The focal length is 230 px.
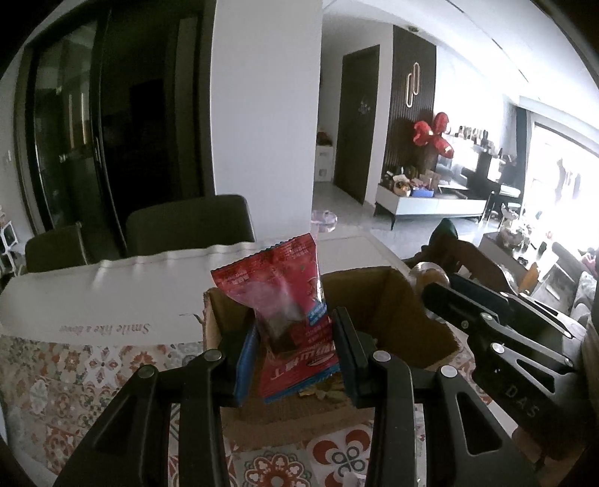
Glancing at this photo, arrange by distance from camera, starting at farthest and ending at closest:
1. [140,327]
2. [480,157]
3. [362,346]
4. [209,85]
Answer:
[480,157] → [209,85] → [140,327] → [362,346]

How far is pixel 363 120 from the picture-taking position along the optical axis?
2.456m

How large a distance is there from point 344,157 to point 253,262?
3.321 m

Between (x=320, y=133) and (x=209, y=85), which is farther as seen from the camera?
(x=320, y=133)

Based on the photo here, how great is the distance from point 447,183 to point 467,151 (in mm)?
645

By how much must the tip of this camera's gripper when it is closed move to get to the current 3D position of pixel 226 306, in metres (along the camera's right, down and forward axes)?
(-0.077, 0.022, 0.111)

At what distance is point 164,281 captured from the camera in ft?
1.485

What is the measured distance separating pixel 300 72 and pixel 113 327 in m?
1.346

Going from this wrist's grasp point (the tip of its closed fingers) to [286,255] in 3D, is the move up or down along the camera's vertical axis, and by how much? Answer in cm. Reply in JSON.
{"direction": "up", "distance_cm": 3.5}

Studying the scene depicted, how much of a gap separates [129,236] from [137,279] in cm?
14.8

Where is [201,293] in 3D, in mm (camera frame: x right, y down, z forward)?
(-191, 77, 433)

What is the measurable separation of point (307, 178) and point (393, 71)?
1713 mm

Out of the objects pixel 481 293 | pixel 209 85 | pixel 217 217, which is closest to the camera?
pixel 481 293

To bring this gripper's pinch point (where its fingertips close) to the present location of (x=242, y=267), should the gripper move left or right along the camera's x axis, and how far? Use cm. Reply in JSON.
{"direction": "left", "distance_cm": 2.5}

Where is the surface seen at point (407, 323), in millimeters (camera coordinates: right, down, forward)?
(138, 86, 256)

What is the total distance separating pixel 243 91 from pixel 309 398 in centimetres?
127.1

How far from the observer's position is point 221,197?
59.4 cm

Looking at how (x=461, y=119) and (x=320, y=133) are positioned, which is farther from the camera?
(x=320, y=133)

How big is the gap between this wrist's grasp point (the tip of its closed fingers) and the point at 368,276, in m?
0.169

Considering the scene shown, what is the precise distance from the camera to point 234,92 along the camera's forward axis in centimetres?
93.5

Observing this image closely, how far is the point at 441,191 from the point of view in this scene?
7.858ft

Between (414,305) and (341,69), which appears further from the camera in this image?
(341,69)

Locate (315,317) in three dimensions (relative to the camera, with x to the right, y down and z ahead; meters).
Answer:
(0.009, 0.030, 0.107)

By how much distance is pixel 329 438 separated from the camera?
0.221 meters

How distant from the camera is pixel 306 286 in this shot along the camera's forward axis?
0.108 m

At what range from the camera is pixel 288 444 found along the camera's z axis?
212 millimetres

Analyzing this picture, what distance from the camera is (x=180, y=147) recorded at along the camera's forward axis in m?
1.140
